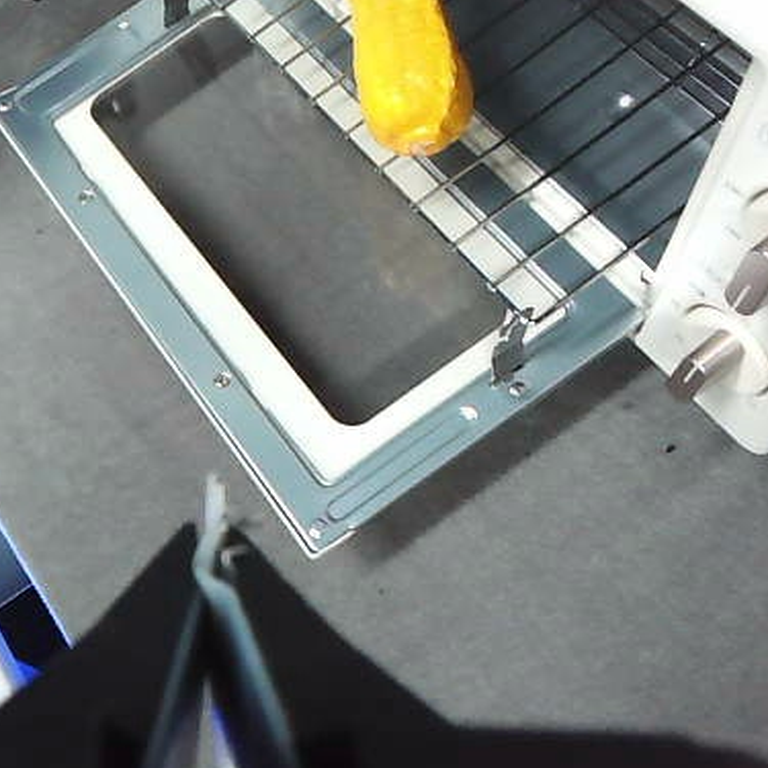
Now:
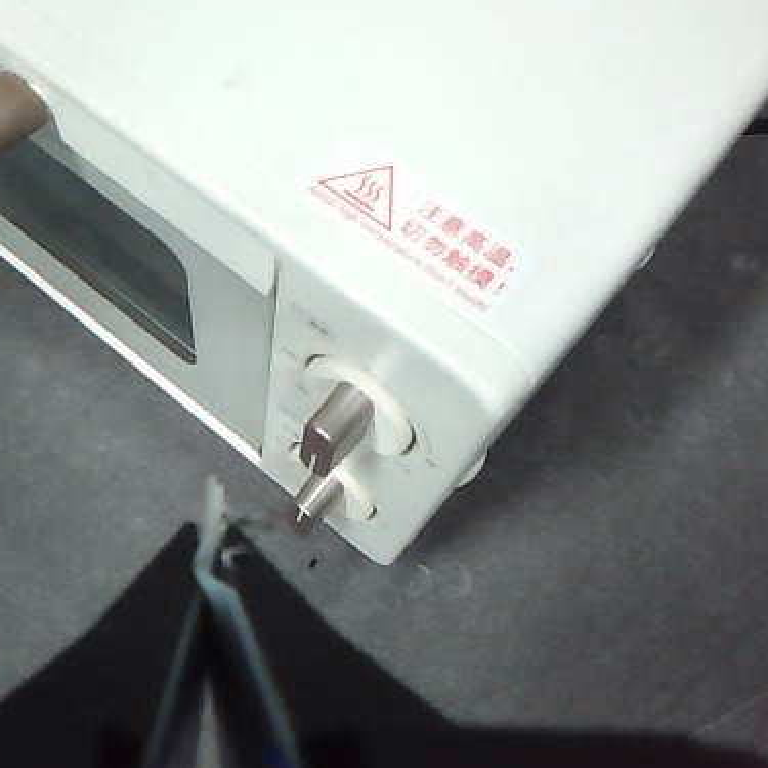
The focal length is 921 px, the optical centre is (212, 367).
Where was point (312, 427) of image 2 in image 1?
[755, 255]
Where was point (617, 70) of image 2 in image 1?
out of view
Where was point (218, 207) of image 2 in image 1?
[707, 18]
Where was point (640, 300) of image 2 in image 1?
out of view
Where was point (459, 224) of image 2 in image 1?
out of view
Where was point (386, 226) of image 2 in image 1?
out of view
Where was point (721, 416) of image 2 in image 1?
out of view
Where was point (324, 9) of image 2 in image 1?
out of view
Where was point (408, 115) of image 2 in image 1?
out of view
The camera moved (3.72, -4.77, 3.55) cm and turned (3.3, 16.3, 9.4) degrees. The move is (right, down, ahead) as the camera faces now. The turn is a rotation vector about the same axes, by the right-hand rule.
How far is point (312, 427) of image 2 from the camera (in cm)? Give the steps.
Match in image 1: (755, 255)
Lens distortion: small
Corrected for the turn = (755, 255) rotated by (-3.3, -16.3, -9.4) degrees = (426, 261)
Disparity in y = 261 - 427 = -166 px
Pixels from centre = 261 - 367 = -106 px
Depth = (focal length * move down - pixels from centre * move ahead) / disparity = (921 * (-4.77) - (-106) * 3.55) / (-166) = (-4393.17 - (-376.3)) / (-166) = -4016.87 / (-166) = 24.2 cm
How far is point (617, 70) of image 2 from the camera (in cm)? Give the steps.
Match in image 1: out of view, so can't triangulate
Depth by eye ~ 23.2 cm
